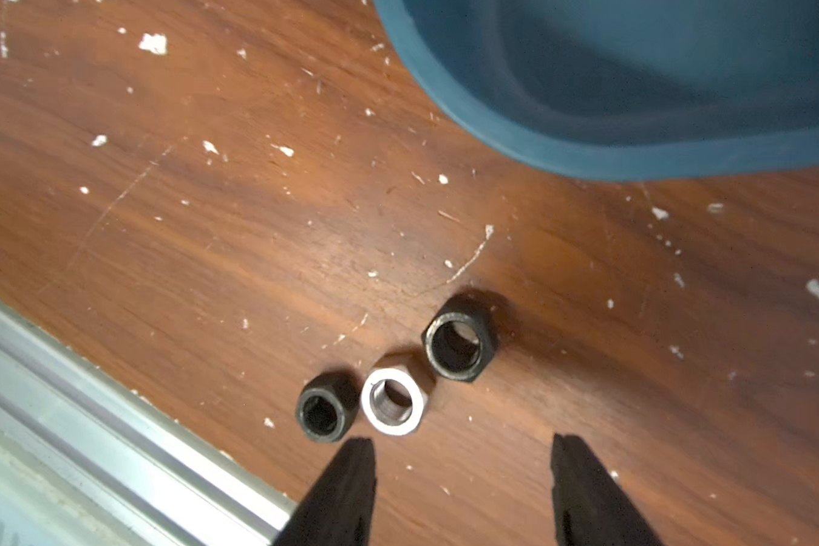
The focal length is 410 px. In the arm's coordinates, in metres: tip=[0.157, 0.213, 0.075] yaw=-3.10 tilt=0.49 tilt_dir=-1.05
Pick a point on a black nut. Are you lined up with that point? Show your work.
Black nut: pixel (327, 401)
Spot straight below the gripper: (498, 376)
Gap right in the picture ≈ -0.069 m
Gap up in the picture ≈ -0.015 m
Picture right, in the arm's axes = (cos(yaw), sin(yaw)) = (cos(-3.10), sin(-3.10)) = (-0.999, -0.042)
Picture up, in the arm's axes = (-sin(yaw), cos(yaw)) = (0.042, -0.999)
Move = gap right * picture right + gap up * picture up = -0.069 * (-0.999, -0.042) + (-0.015) * (0.042, -0.999) = (0.068, 0.018) m
Target = tip + move = (0.157, 0.213) + (0.068, 0.018) = (0.225, 0.231) m
Length of the move = sqrt(0.068^2 + 0.018^2) = 0.070 m
Lined up (within 0.02 m)? 0.070 >= 0.02, so no
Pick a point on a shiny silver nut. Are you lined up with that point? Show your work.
Shiny silver nut: pixel (400, 383)
Spot straight below the gripper: (498, 376)
Gap right in the picture ≈ -0.037 m
Gap up in the picture ≈ -0.006 m
Picture right, in the arm's axes = (cos(yaw), sin(yaw)) = (cos(-3.10), sin(-3.10)) = (-0.999, -0.042)
Picture up, in the arm's axes = (-sin(yaw), cos(yaw)) = (0.042, -0.999)
Move = gap right * picture right + gap up * picture up = -0.037 * (-0.999, -0.042) + (-0.006) * (0.042, -0.999) = (0.037, 0.008) m
Target = tip + move = (0.157, 0.213) + (0.037, 0.008) = (0.194, 0.221) m
Length of the move = sqrt(0.037^2 + 0.008^2) = 0.038 m
Lined up (within 0.02 m)? 0.038 >= 0.02, so no
